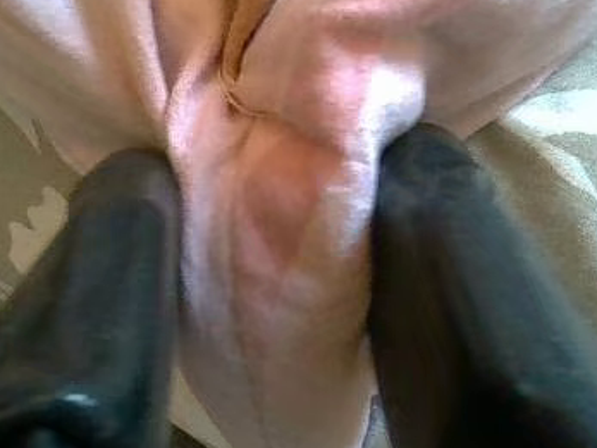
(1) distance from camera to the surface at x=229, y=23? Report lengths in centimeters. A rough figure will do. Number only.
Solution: 9
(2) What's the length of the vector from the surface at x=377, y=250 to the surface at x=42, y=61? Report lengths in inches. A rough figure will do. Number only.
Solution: 2
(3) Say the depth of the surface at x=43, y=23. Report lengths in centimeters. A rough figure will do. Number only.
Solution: 9
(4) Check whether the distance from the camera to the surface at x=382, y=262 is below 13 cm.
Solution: Yes.
